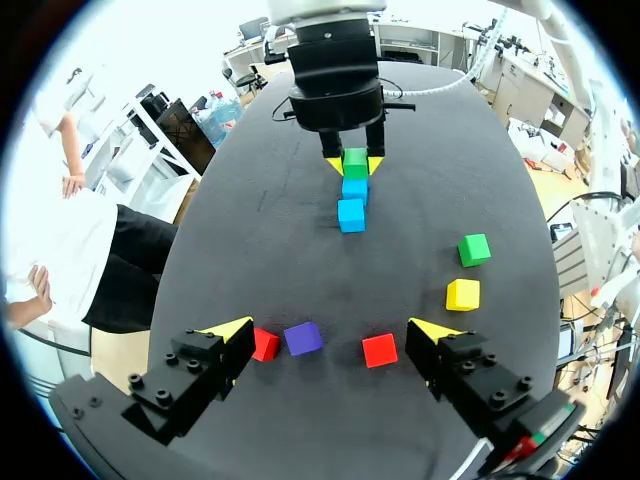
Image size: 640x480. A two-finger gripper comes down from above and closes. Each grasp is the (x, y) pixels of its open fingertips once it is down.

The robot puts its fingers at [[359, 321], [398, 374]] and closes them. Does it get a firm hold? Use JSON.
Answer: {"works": true}

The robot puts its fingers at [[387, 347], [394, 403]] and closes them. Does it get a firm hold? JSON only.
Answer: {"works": false, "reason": "finger_hits_object"}

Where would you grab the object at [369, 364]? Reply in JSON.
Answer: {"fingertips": [[354, 353], [402, 343]]}

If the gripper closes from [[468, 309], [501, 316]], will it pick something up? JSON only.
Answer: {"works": false, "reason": "finger_hits_object"}

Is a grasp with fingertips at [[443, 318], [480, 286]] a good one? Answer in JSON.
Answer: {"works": true}

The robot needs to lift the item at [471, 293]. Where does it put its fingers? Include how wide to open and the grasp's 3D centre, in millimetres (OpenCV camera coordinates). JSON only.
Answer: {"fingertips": [[442, 273], [470, 324]], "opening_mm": 71, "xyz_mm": [146, 63, 204]}

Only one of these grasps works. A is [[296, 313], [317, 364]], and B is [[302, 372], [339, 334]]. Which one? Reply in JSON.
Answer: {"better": "A", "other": "slips"}

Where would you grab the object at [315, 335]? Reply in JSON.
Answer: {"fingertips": [[285, 345], [328, 331]]}

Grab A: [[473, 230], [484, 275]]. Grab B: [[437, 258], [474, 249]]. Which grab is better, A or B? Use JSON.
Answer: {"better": "A", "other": "finger_hits_object"}

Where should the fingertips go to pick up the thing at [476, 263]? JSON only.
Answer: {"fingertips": [[463, 277], [476, 232]]}

